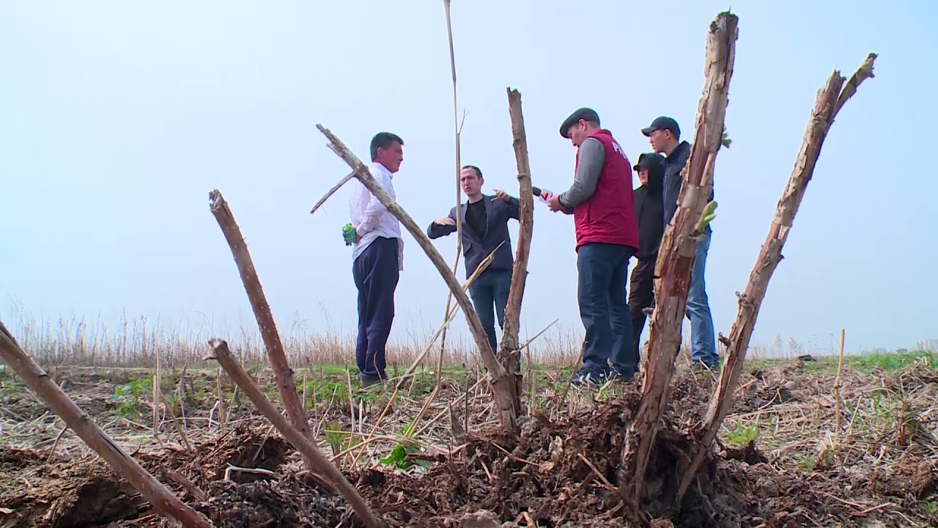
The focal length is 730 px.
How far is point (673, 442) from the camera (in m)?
2.00
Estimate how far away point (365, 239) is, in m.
5.14
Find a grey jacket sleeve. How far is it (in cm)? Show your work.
Pixel: (585, 174)
Endpoints: (571, 207), (599, 140)
Span in the image = √((599 − 571)² + (207 − 140)²) = 73 px
Physical span ≈ 44.3 cm
Distance = focal length × physical span ÷ span in the image = 730 × 44.3 ÷ 73 = 443.0 cm
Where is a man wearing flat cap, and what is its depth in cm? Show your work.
Pixel: (600, 246)
Endpoints: (591, 110), (610, 377)
Span in the image = √((610 − 591)² + (377 − 110)²) = 268 px
Physical span ≈ 166.9 cm
Distance = focal length × physical span ÷ span in the image = 730 × 166.9 ÷ 268 = 454.6 cm
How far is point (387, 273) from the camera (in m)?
5.13
